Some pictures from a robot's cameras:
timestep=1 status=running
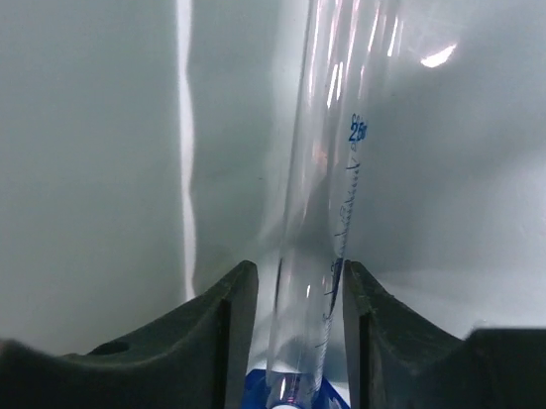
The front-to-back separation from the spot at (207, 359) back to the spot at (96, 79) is 0.066 metres.
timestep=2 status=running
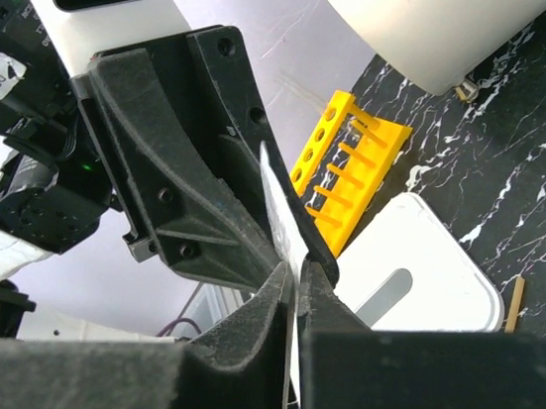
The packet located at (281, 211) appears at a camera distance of 0.163 metres.
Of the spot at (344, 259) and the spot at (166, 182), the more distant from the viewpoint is the spot at (344, 259).
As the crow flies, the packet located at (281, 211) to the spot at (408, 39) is 0.323 metres.
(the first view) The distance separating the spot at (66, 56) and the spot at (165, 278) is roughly 0.090 metres.
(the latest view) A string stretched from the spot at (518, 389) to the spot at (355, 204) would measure 0.576 metres.
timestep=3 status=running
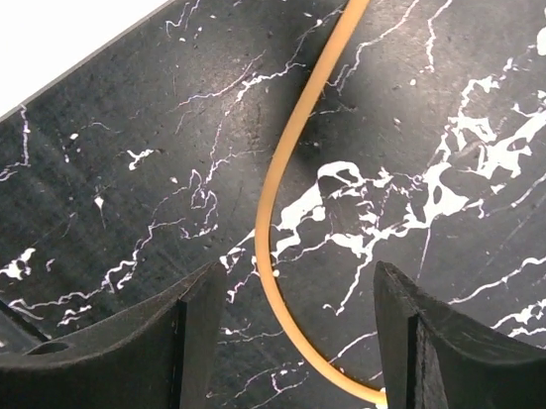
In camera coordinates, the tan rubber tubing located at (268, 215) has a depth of 0.217 metres.
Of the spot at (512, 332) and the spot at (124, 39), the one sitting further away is the spot at (512, 332).
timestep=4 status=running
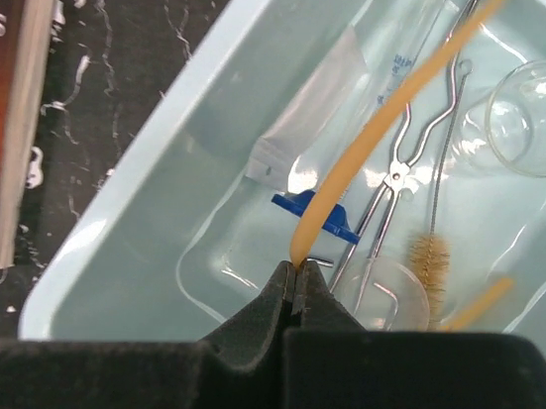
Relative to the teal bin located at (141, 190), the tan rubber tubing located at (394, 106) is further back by 0.104 metres.
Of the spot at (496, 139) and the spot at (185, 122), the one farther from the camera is the spot at (496, 139).
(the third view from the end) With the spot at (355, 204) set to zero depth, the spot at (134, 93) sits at -0.424 metres.
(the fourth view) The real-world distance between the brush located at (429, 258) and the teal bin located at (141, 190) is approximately 0.197 metres.
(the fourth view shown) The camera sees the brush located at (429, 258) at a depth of 0.276 metres.
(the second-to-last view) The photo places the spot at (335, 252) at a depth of 0.225 metres.
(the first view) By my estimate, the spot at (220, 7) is 0.136 metres from the camera.
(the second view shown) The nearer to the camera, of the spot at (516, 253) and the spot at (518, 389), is the spot at (518, 389).
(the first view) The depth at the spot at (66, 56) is 0.151 metres.
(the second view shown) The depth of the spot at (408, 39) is 0.410 metres.
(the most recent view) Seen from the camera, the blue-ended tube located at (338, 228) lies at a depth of 0.273 metres.
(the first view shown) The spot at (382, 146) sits 0.128 metres from the camera.
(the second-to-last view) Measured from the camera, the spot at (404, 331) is 0.091 metres away.
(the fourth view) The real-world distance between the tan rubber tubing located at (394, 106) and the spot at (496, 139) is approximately 0.072 metres.
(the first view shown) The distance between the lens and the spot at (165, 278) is 0.186 metres.
